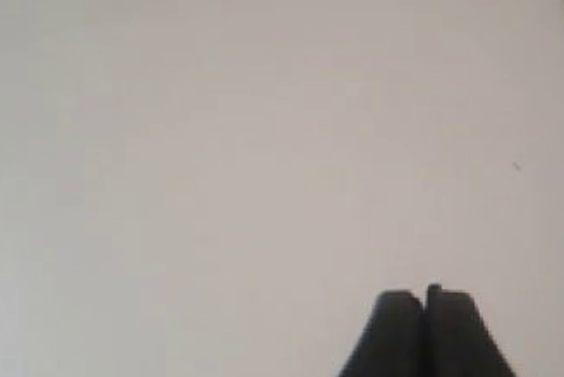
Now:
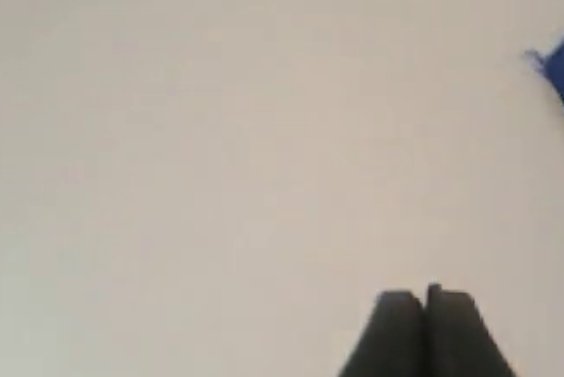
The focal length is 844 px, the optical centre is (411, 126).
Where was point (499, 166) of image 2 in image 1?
[527, 26]
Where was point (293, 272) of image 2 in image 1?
[384, 54]
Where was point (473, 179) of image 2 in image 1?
[508, 30]
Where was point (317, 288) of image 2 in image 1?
[397, 63]
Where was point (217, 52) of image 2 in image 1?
out of view
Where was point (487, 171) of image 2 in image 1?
[518, 27]
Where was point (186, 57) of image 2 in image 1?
out of view
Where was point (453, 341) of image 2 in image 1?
on the gripper
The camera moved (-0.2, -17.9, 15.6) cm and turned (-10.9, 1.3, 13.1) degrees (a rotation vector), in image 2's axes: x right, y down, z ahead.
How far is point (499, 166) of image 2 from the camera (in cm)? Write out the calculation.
Match in image 1: (527, 26)
Lens distortion: small
With the camera's turn undone = (527, 26) rotated by (10.9, -1.3, -13.1) degrees = (467, -164)
Disparity in y = -164 - 166 = -330 px
Pixels from centre = -164 - 126 = -290 px
Depth = (focal length * move down - pixels from centre * move ahead) / disparity = (844 * (-17.9) - (-290) * 15.6) / (-330) = (-15107.6 - (-4524)) / (-330) = -10583.6 / (-330) = 32.1 cm
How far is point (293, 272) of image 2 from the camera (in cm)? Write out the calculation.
Match in image 1: (384, 54)
Lens distortion: small
With the camera's turn undone = (384, 54) rotated by (10.9, -1.3, -13.1) degrees = (329, -101)
Disparity in y = -101 - 272 = -373 px
Pixels from centre = -101 - 126 = -227 px
Depth = (focal length * move down - pixels from centre * move ahead) / disparity = (844 * (-17.9) - (-227) * 15.6) / (-373) = (-15107.6 - (-3541.2)) / (-373) = -11566.4 / (-373) = 31.0 cm
